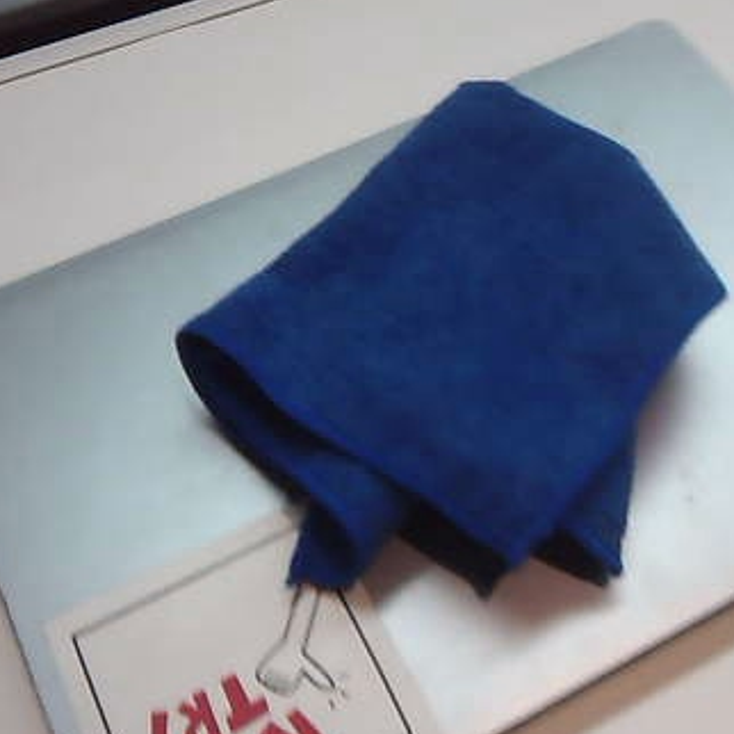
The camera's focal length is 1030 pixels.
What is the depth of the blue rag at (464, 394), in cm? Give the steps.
Real size ≈ 15.6 cm
Endpoints: (299, 539), (672, 214)
Apparent size = √((672 - 299)² + (539 - 214)²) = 495 px
Depth = focal length · real size / apparent size = 1030 · 15.6 / 495 = 32.5 cm
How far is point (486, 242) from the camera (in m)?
0.34
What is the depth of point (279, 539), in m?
0.32
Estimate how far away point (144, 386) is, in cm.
35.1
